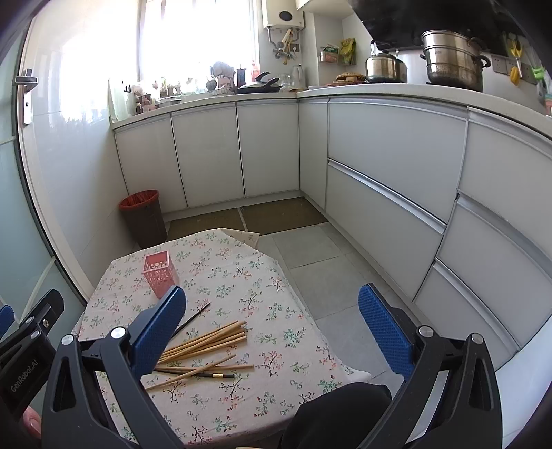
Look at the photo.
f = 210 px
Prompt: Which has more distance from the camera: the surface at (151, 170) or the surface at (413, 294)?
Response: surface at (151, 170)

Prompt: Compare the depth of the surface at (393, 374) and the surface at (194, 225); which is closer to the camera?
Response: surface at (393, 374)

Prompt: Out of the surface at (124, 220) and the surface at (411, 108), which is closer in?
Response: surface at (411, 108)

Prompt: How far off is the surface at (140, 309) from whoever took this picture? [millimeters]
Response: 458

Prompt: Could you work out the distance between the surface at (411, 108) and the surface at (124, 220)? [millimeters]
Response: 1502

